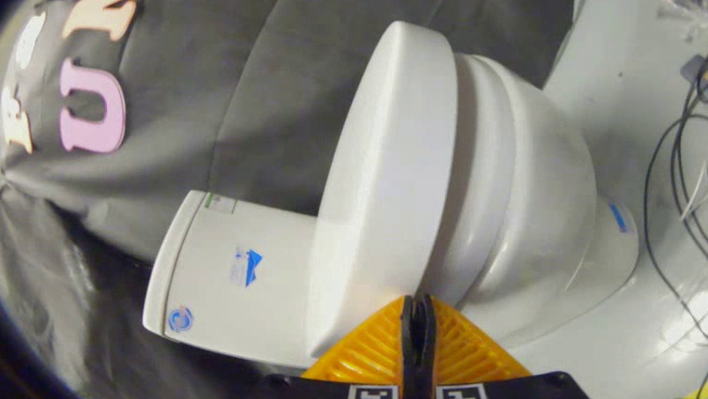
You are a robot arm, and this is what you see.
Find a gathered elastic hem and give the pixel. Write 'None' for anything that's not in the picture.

None

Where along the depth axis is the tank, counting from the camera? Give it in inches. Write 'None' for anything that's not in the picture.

~18.4 inches.

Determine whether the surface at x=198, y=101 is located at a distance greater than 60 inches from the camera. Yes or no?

No.

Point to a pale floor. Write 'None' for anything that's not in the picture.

x=628, y=89

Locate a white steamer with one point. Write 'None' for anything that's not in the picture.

None

